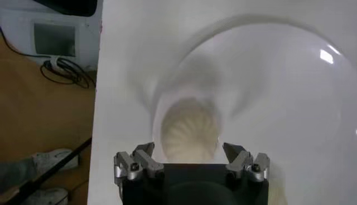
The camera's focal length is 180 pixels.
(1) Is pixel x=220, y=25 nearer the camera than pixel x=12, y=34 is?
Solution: Yes
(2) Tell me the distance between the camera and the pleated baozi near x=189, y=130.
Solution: Close to 255 millimetres.
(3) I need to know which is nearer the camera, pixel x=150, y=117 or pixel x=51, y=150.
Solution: It looks like pixel x=150, y=117 is nearer.
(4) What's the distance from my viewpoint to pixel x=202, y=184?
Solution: Roughly 134 millimetres from the viewpoint.
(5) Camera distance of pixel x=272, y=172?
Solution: The depth is 285 millimetres.
